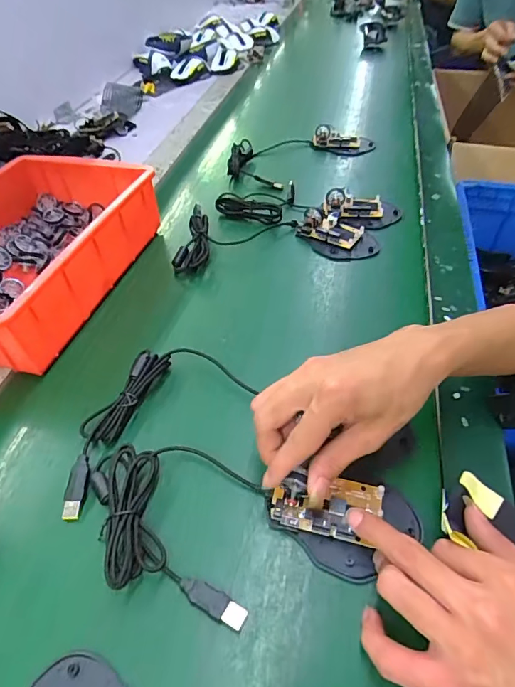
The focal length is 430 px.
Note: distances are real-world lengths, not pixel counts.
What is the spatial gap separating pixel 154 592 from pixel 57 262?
0.30 metres

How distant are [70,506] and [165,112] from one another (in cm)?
82.9

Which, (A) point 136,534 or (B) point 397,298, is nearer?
(A) point 136,534

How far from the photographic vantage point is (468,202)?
0.77 metres

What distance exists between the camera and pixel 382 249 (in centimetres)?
53.8

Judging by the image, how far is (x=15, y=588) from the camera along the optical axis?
296 millimetres

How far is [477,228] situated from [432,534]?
65.3 cm

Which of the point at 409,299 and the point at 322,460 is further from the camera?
the point at 409,299

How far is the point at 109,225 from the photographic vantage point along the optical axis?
46.7 cm

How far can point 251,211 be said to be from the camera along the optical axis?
0.58 metres

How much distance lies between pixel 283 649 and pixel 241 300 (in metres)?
0.34

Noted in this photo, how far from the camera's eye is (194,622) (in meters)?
0.28

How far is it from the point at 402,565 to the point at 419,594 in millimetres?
18

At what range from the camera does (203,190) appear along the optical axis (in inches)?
25.86

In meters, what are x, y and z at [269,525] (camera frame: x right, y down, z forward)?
(0.009, 0.134, 0.316)

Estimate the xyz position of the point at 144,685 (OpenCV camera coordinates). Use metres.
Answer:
(-0.067, 0.202, 0.254)

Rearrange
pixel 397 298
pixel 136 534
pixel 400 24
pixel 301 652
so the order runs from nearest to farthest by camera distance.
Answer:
pixel 301 652
pixel 136 534
pixel 397 298
pixel 400 24

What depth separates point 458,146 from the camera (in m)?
0.85

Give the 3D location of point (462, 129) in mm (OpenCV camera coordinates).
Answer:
(527, -549, 1104)

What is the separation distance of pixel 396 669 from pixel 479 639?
0.05m

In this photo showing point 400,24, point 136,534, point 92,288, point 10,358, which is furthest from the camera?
point 400,24

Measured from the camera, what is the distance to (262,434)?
306 millimetres

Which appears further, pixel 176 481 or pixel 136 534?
pixel 176 481
